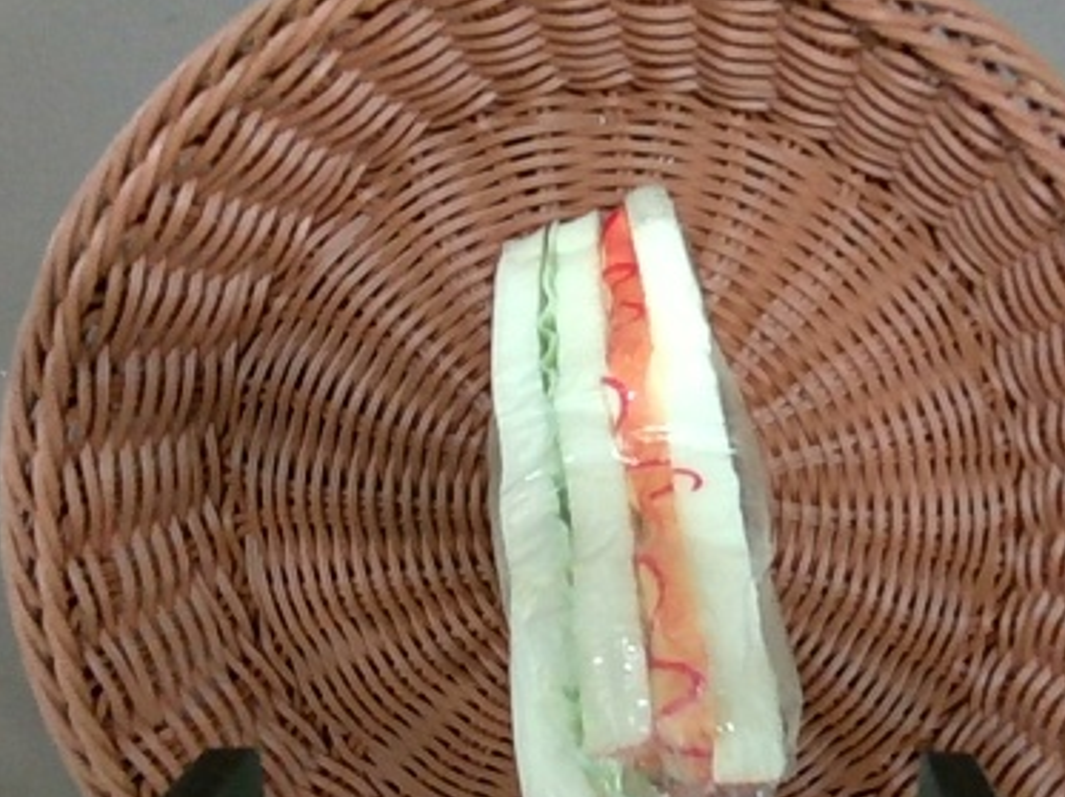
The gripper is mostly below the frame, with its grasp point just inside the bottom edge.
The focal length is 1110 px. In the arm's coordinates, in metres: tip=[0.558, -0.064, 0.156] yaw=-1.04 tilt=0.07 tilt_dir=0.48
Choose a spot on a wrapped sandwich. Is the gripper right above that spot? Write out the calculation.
Wrapped sandwich: pixel (632, 544)
Where the gripper would land: (610, 698)
Offset right in the picture ≈ 0.003 m
Offset up in the picture ≈ 0.024 m
Picture right, in the arm's axes = (cos(yaw), sin(yaw)) = (cos(-1.04), sin(-1.04)) = (0.506, -0.862)
Picture up, in the arm's axes = (-sin(yaw), cos(yaw)) = (0.862, 0.506)
Move = offset right × picture right + offset up × picture up = 0.003 × (0.506, -0.862) + 0.024 × (0.862, 0.506) = (0.022, 0.010) m
Goal = tip + move = (0.558, -0.064) + (0.022, 0.010) = (0.580, -0.054) m
Length of the move = √(0.022² + 0.010²) = 0.024 m
Lined up (within 0.02 m)? 0.024 ≥ 0.02, so no
